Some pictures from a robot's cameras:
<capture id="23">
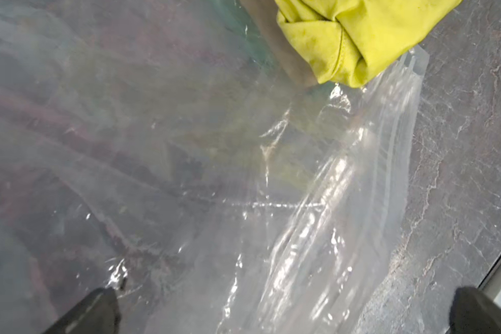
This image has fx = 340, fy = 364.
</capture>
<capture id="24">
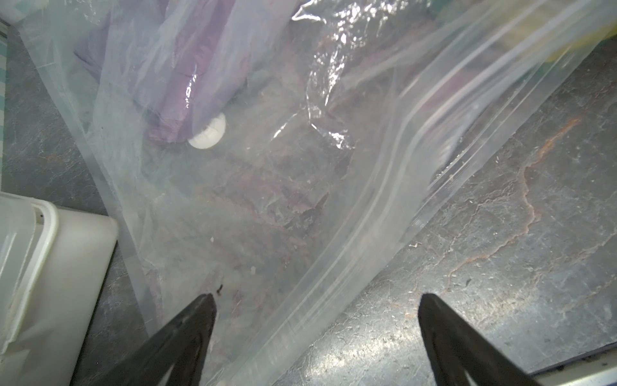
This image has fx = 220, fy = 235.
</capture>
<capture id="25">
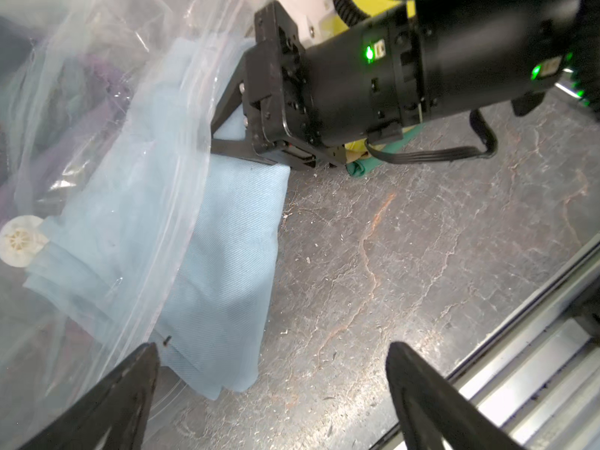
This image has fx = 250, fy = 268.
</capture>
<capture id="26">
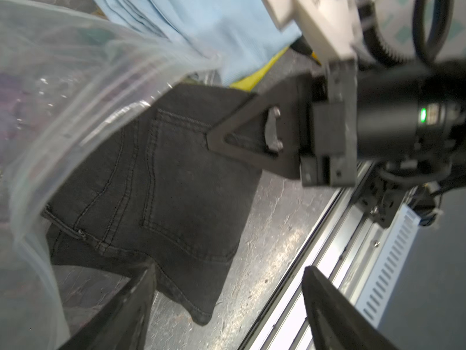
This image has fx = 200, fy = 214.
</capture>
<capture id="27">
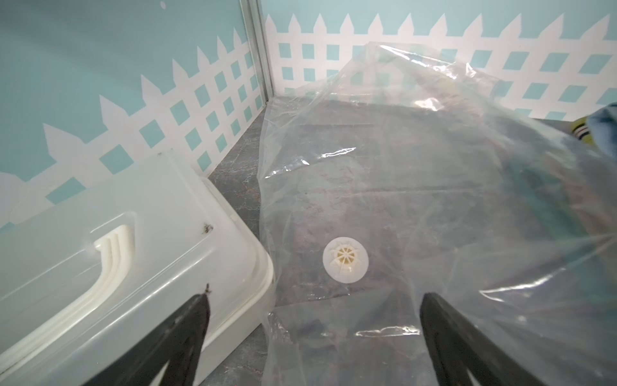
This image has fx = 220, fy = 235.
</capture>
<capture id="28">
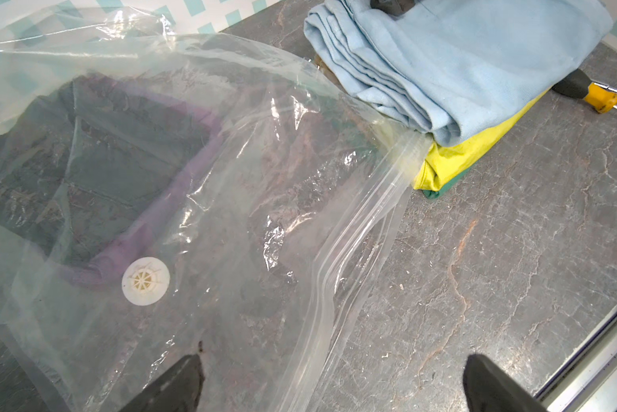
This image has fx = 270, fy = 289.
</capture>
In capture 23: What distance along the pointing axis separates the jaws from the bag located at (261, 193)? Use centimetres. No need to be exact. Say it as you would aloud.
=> Fifteen centimetres
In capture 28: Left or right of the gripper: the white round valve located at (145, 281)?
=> Left
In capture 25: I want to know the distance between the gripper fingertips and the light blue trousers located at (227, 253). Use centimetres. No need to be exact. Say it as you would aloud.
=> Nine centimetres
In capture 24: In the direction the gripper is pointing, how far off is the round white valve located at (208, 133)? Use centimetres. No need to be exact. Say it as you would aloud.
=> Twenty-one centimetres
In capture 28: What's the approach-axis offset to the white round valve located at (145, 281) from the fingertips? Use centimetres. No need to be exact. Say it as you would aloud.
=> Twenty-one centimetres
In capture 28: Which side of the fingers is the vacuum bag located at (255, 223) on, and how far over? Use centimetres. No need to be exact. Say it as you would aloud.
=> Ten centimetres to the left
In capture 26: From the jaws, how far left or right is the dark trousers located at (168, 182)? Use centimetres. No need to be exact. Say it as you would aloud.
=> Five centimetres to the left
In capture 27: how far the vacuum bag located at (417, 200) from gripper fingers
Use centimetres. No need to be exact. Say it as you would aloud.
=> Twenty-seven centimetres
